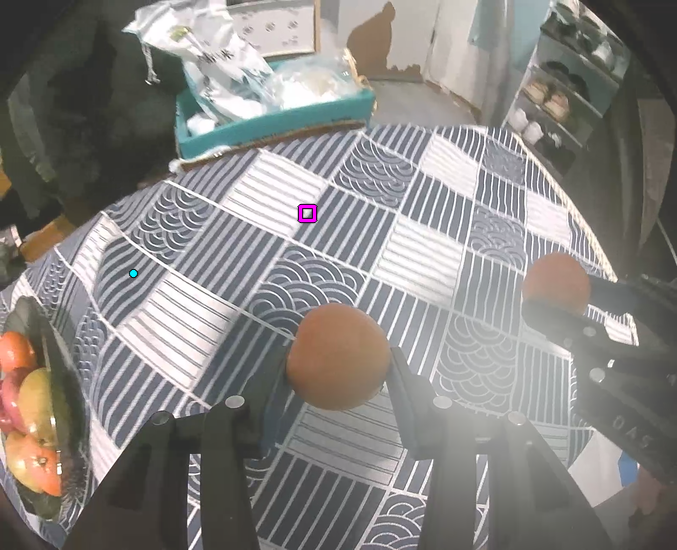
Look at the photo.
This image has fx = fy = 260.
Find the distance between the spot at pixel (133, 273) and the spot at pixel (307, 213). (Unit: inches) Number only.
6.5
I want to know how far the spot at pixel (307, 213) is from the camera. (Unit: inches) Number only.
8.8
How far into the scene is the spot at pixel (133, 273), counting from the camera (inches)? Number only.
6.7
